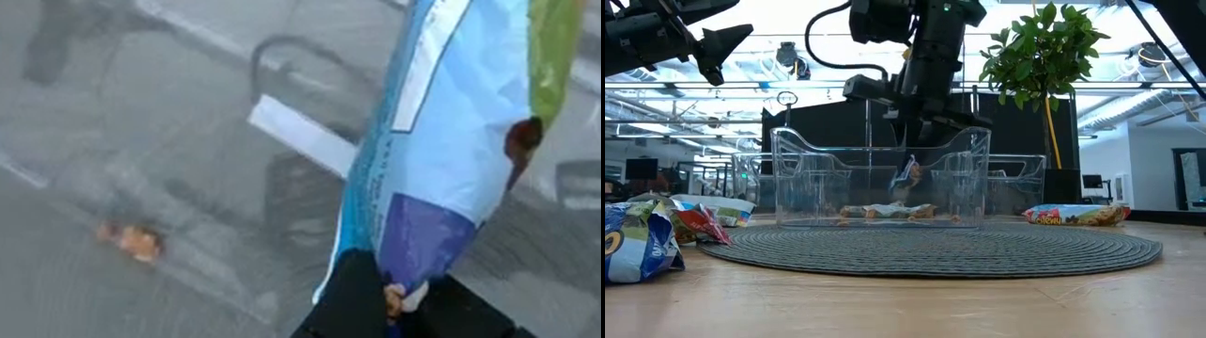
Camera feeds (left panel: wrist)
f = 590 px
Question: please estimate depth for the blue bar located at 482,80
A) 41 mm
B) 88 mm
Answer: B) 88 mm

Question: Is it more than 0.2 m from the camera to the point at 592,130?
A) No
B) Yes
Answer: A) No

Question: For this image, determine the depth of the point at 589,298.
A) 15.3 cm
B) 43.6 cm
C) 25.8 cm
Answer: A) 15.3 cm

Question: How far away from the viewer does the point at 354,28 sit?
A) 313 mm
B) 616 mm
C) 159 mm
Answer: C) 159 mm

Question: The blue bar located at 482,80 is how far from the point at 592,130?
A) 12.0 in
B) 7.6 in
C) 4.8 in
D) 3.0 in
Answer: D) 3.0 in

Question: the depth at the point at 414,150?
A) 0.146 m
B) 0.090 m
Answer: B) 0.090 m

